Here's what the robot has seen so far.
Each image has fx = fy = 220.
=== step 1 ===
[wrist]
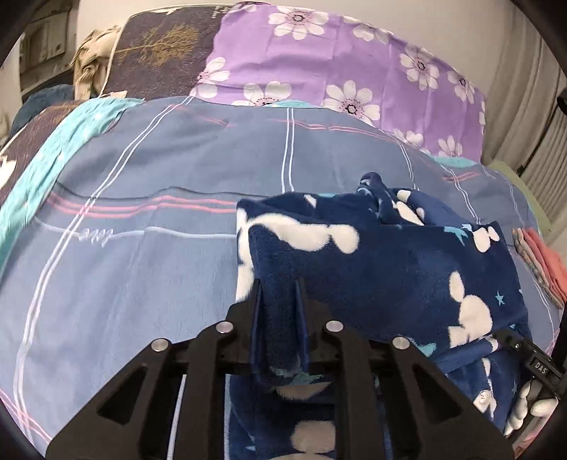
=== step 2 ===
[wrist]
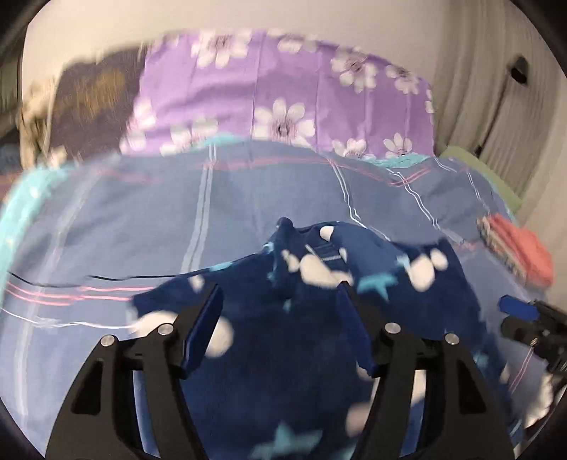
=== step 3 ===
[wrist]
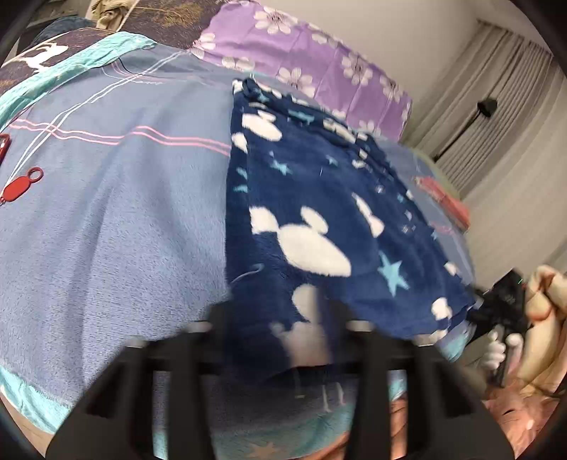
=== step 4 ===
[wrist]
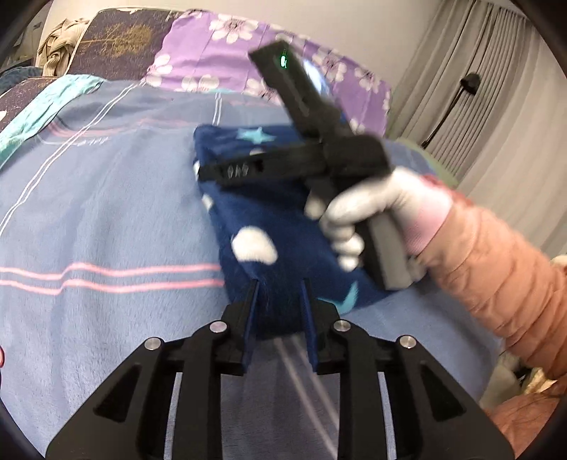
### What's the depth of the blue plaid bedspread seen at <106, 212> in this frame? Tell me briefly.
It's about 15.9 cm away.

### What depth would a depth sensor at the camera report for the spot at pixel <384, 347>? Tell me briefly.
It's about 6.6 cm away.

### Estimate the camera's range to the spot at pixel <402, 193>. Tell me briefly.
About 13.3 cm from the camera.

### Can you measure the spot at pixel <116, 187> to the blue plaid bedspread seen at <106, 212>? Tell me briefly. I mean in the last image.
It's about 4.1 cm.

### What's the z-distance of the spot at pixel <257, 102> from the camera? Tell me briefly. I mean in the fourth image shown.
Looks like 67.8 cm.

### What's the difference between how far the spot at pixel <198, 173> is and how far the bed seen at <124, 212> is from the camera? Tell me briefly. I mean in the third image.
by 5.9 cm

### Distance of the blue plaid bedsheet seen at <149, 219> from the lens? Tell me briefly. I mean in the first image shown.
Looks like 22.3 cm.

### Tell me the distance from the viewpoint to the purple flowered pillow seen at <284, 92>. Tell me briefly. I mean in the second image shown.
Maybe 71.5 cm.

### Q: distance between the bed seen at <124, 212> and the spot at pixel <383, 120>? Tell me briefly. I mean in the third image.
About 155.4 cm, straight-line.

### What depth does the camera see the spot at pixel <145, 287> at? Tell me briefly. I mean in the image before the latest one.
I'd estimate 11.1 cm.

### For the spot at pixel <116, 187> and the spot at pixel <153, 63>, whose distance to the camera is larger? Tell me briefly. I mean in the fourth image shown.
Probably the spot at pixel <153, 63>.

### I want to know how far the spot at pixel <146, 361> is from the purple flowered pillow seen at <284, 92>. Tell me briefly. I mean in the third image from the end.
87.6 cm

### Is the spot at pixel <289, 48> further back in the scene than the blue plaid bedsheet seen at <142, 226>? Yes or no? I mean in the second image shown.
yes

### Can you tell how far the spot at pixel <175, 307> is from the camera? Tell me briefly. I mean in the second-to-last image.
I'd say 11.3 cm.

